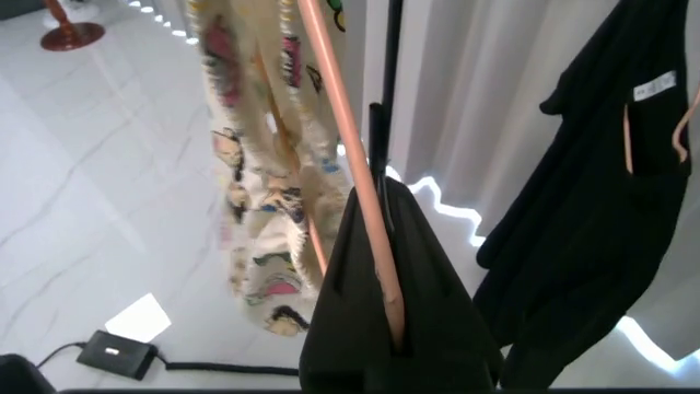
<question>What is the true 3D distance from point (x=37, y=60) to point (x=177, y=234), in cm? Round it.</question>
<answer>About 170 cm</answer>
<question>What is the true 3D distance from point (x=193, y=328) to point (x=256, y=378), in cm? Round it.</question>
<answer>About 26 cm</answer>
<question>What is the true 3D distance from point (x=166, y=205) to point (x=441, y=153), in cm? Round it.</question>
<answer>About 109 cm</answer>
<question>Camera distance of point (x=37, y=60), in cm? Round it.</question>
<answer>About 205 cm</answer>
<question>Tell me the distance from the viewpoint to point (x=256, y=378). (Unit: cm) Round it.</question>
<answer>About 103 cm</answer>
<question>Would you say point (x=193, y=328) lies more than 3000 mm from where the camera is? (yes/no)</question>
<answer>No</answer>
